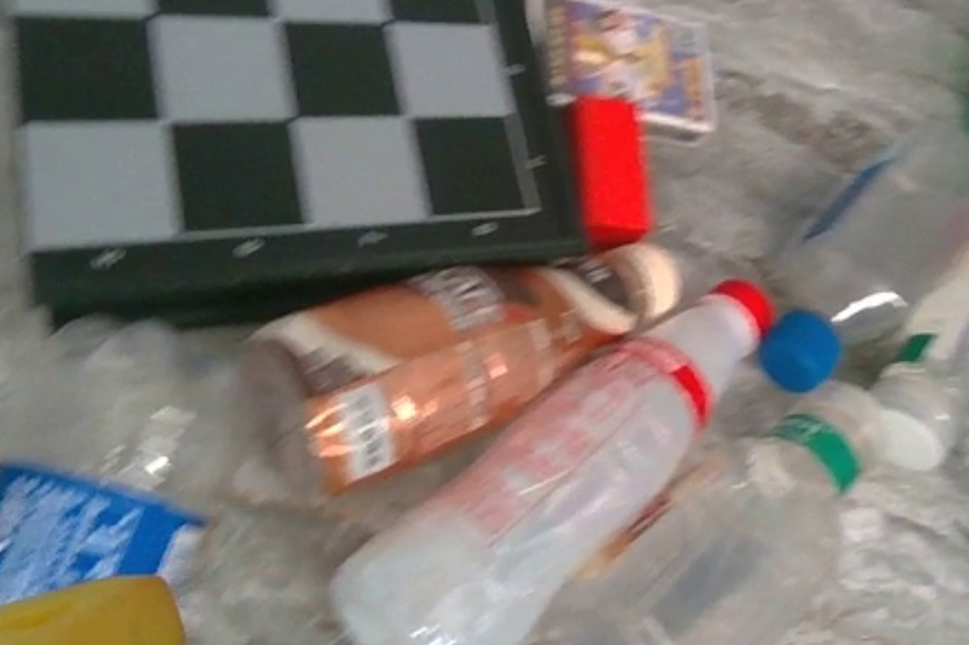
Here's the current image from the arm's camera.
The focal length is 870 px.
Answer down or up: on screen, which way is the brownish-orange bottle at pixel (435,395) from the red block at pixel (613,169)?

Down.

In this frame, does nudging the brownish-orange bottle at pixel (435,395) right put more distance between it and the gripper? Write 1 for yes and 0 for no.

0

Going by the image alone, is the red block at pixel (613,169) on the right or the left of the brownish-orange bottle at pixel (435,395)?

Right.

